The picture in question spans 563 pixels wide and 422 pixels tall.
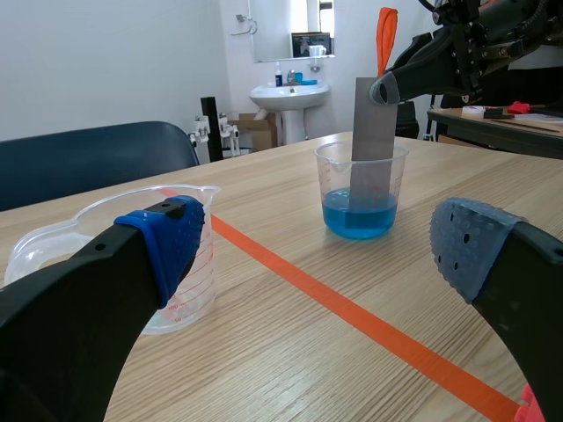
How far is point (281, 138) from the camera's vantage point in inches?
98.63

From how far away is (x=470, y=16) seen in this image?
314 mm

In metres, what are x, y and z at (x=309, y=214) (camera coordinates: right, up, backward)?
(0.030, 0.004, -0.428)

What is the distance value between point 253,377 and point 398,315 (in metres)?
0.114

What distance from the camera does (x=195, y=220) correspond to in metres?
0.114

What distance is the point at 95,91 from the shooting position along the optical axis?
1.578 meters

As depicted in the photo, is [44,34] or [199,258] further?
[44,34]

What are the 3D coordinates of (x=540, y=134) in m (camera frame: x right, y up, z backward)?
(0.651, 0.210, -0.870)

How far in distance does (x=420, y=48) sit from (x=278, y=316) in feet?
0.980

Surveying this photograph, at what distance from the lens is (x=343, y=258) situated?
12.85 inches

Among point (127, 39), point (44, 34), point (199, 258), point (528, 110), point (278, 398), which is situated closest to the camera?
point (278, 398)

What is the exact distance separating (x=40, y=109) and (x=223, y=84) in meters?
1.203

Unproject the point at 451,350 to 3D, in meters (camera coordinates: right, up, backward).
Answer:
(0.105, -0.084, -0.216)

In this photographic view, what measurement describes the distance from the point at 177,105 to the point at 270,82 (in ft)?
2.481

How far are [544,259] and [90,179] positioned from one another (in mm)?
672

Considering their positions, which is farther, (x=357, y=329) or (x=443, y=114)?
(x=443, y=114)

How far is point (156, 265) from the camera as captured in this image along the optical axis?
92 millimetres

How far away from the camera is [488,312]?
0.092 m

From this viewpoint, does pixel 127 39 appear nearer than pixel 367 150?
No

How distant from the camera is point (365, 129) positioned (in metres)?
0.349

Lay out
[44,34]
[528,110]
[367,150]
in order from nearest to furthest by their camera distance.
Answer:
[367,150] → [528,110] → [44,34]

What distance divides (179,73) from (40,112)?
809 mm

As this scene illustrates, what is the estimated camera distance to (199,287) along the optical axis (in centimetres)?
25.0
